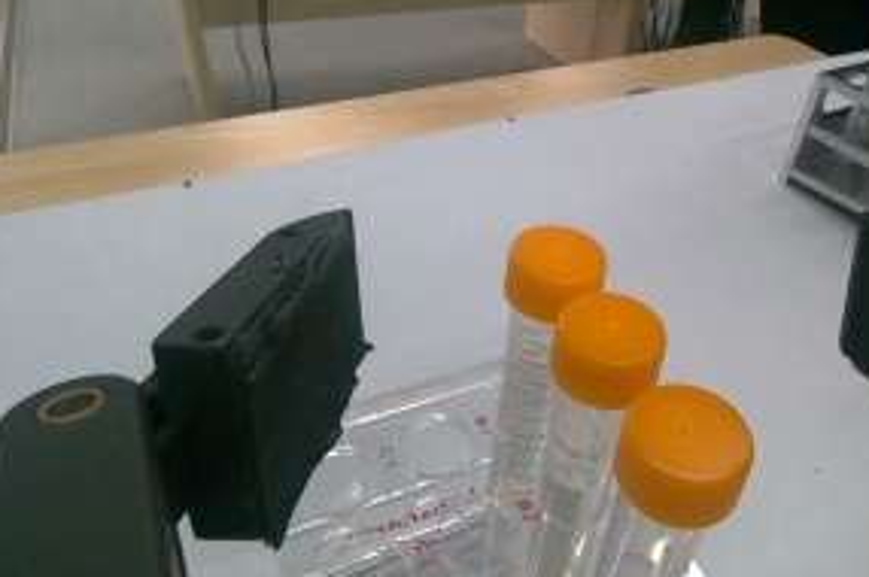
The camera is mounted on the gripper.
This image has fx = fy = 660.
Q: the orange cap at (685, 454) broader than 4 cm
Return a boolean.
A: false
Q: So how far away from us is the orange cap at (685, 454) in this picture, in cm?
A: 10.0 cm
